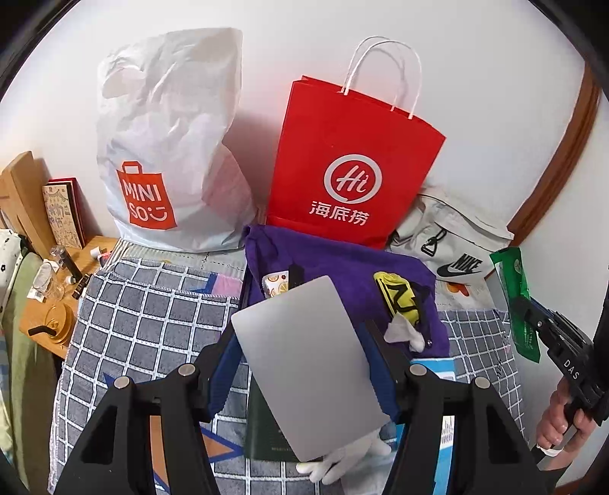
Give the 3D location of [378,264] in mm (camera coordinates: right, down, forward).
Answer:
(145, -1, 421)

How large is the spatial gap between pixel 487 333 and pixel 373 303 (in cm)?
33.9

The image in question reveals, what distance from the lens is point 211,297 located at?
0.322 m

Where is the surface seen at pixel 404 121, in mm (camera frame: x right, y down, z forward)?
(137, -189, 244)

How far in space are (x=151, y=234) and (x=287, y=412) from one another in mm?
321

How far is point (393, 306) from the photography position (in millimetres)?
362

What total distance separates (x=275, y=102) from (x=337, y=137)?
150mm

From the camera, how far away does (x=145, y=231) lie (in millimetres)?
287

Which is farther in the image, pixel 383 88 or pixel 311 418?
pixel 383 88

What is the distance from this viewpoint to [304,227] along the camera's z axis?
0.397 meters

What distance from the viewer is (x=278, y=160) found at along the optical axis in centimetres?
30.3

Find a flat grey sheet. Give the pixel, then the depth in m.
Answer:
(308,366), 0.094 m

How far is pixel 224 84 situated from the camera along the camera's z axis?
0.171m

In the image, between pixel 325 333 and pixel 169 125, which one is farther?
pixel 169 125

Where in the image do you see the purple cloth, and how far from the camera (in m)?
[343,267], 0.412 m

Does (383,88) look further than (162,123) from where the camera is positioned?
Yes

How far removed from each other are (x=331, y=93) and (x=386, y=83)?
0.164m

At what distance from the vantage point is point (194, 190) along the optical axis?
0.235m

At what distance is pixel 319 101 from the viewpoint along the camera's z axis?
9.19 inches
